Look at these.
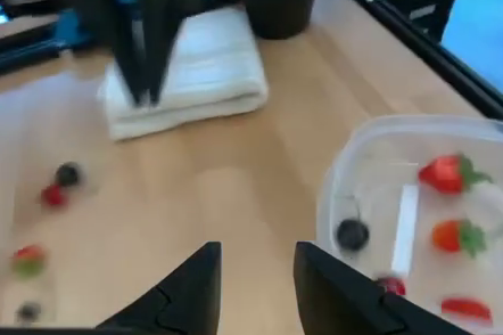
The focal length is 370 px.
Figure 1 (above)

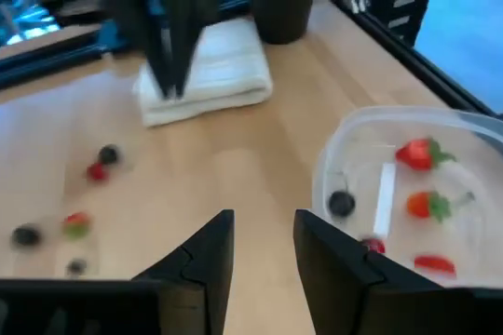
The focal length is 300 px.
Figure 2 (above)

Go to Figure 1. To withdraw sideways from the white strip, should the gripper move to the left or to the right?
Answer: Left
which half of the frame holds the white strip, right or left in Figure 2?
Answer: Right
